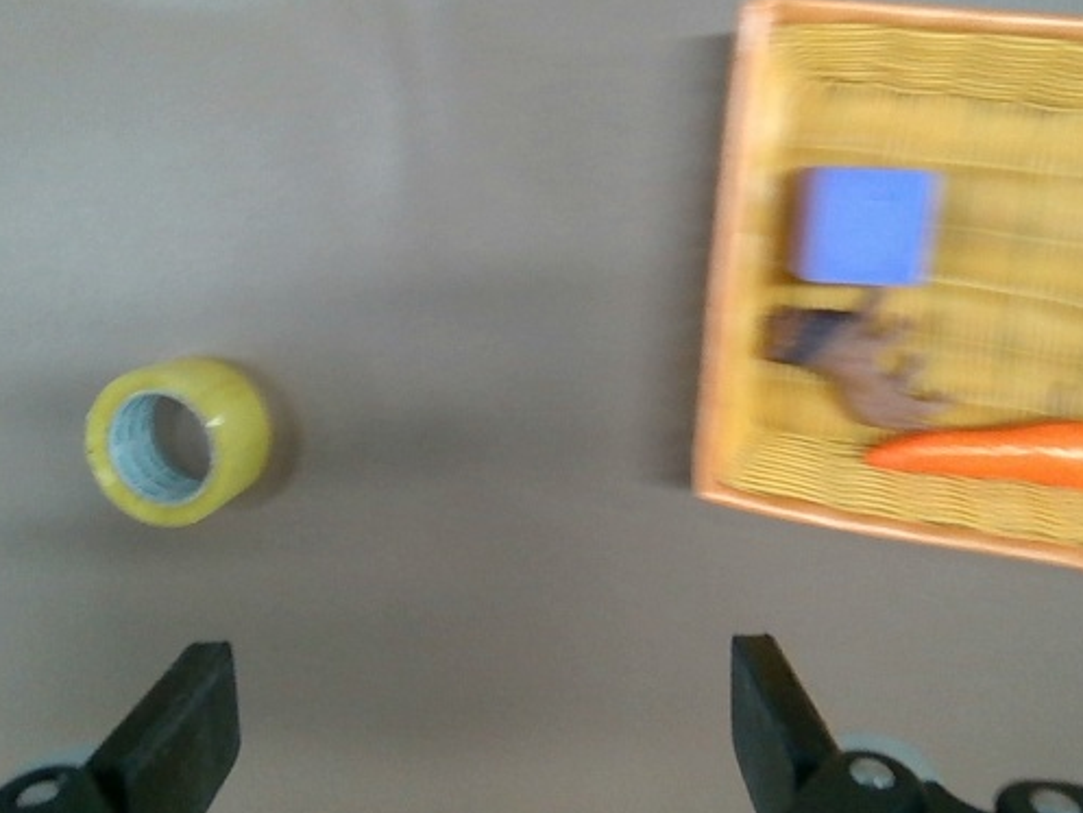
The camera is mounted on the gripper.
The tape never gets reached by a sideways scan starting at the image centre if the scan goes which way, right or left?
Answer:
Right
Suppose a robot must pull the yellow basket at (1077, 138), not push it, so it ends up further off-centre in the image. Which side of the yellow basket at (1077, 138) should the gripper hold, left or right?
Answer:
Right
If the camera turned toward the tape and badly overshot, from which edge of the view would the tape leave, right or left?
Answer:
Right
